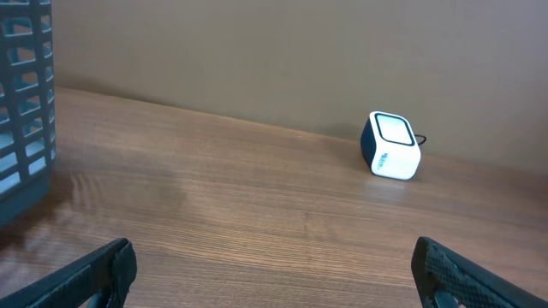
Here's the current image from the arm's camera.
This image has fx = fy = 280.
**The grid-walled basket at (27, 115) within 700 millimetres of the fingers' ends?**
yes

